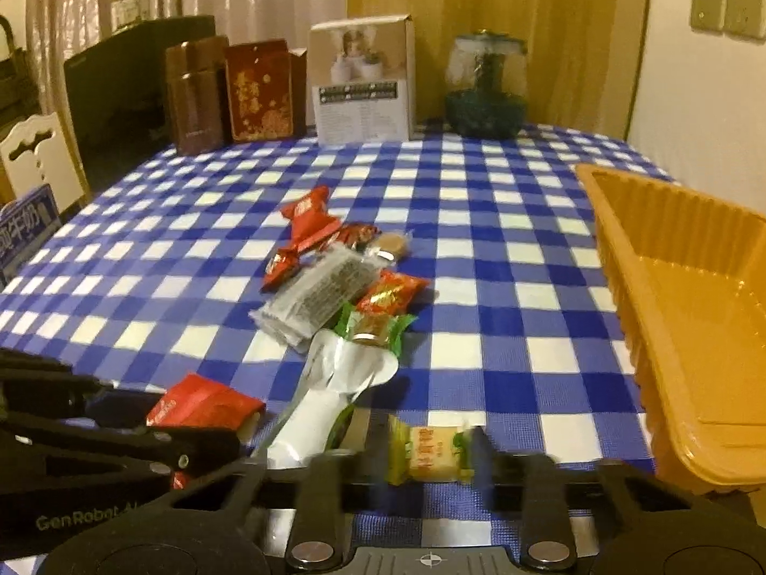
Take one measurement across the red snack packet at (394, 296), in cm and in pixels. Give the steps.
Physical span ≈ 2.4 cm
Endpoints: (375, 282), (407, 306)
Span in the image = √((407 - 375)² + (306 - 282)²) = 40 px
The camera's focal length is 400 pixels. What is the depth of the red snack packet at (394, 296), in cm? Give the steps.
Depth = focal length × physical span / span in the image = 400 × 2.4 / 40 = 24.0 cm
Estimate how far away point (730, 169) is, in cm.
36.5
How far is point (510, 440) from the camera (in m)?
0.178
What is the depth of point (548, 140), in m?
0.560
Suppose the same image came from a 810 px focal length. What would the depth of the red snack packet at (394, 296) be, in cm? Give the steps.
Depth = focal length × physical span / span in the image = 810 × 2.4 / 40 = 48.6 cm
